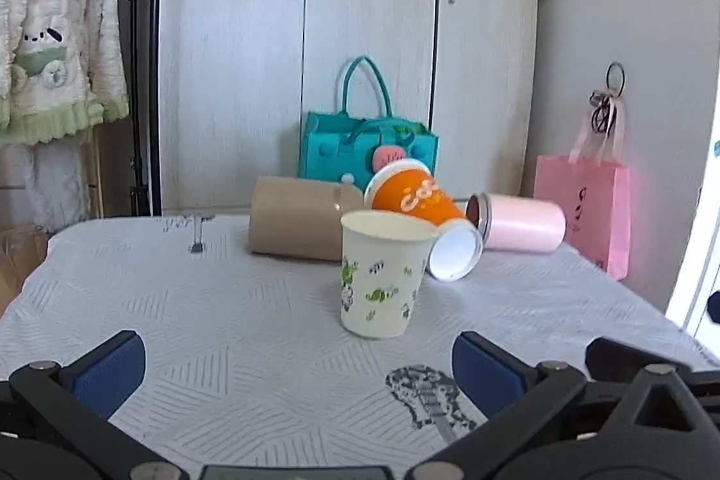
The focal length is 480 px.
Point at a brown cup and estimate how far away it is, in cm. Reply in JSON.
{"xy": [296, 216], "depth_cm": 44.5}
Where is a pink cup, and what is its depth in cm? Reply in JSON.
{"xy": [525, 225], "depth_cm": 50.2}
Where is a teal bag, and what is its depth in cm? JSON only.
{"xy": [339, 144], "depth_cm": 99.7}
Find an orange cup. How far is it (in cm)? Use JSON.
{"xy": [403, 187], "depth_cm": 49.7}
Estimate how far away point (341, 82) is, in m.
1.16
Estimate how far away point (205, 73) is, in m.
1.08
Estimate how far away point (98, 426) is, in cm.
7.2
